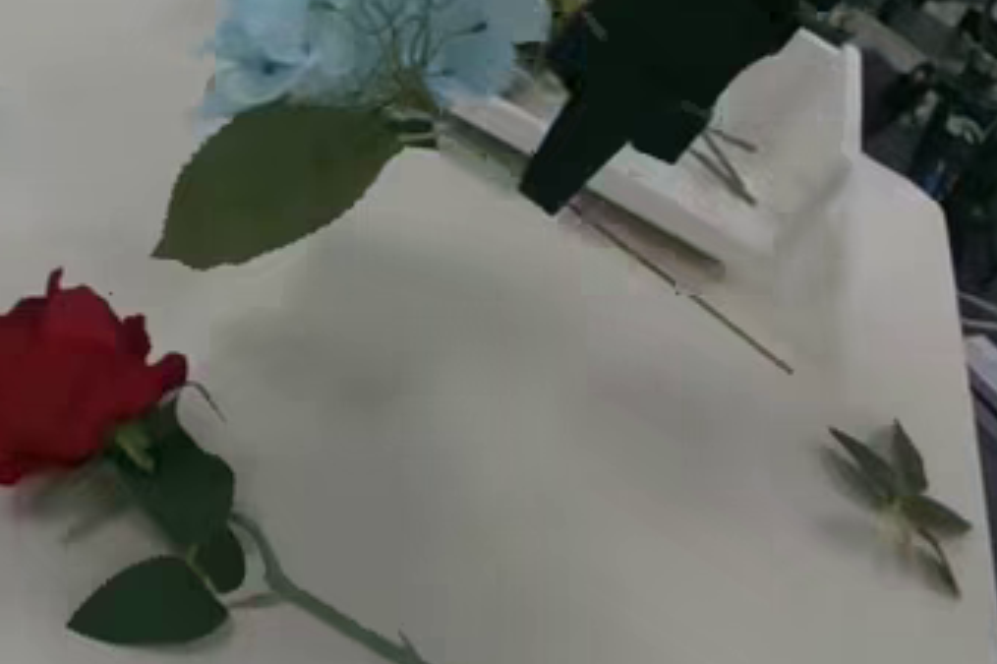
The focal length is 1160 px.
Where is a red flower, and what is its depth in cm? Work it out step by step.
Location: (60, 376)
Edge pixels: (13, 308), (100, 449)
Apparent span = sqrt((100 - 13)^2 + (449 - 308)^2) = 166 px
Real span: about 6.2 cm
Distance from the camera = focal length * real span / apparent span = 1160 * 6.2 / 166 = 43.3 cm
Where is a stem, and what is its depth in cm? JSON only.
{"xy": [275, 573], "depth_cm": 47.1}
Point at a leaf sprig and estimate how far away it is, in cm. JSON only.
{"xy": [889, 473], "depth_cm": 73.4}
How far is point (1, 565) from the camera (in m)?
0.423
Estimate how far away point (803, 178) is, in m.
0.840
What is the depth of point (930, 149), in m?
1.366
